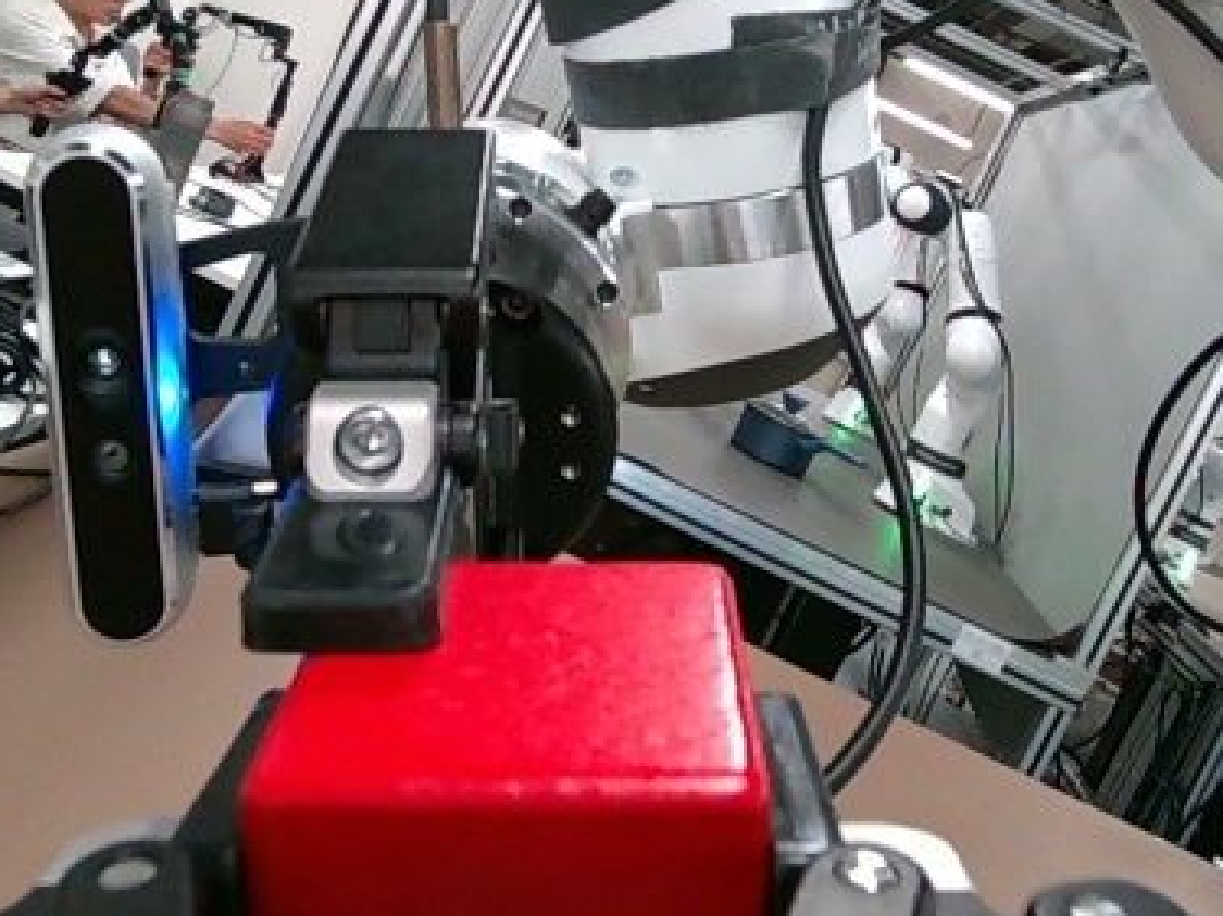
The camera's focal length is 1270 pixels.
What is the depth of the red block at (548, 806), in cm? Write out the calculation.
Real size ≈ 4.9 cm
Edge pixels: (242, 806), (768, 806)
Apparent size = 768 - 242 = 526 px
Depth = focal length * real size / apparent size = 1270 * 4.9 / 526 = 11.8 cm
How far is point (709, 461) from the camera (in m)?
2.11
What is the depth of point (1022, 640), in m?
1.92
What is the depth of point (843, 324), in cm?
43.6
